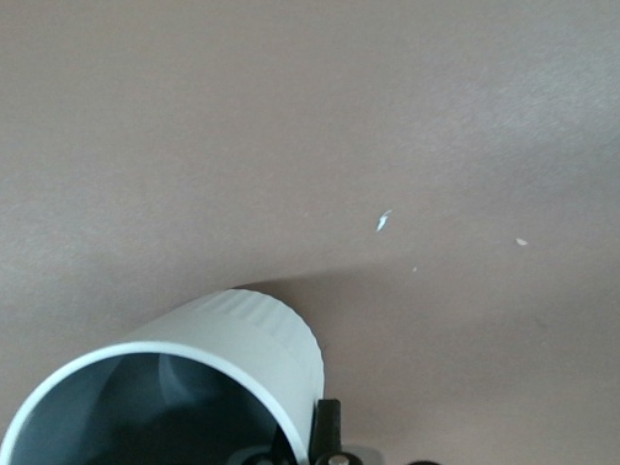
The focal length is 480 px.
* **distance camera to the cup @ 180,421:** 19.5 cm
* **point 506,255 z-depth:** 20.0 cm
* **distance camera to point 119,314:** 21.9 cm
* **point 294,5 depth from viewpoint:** 20.3 cm
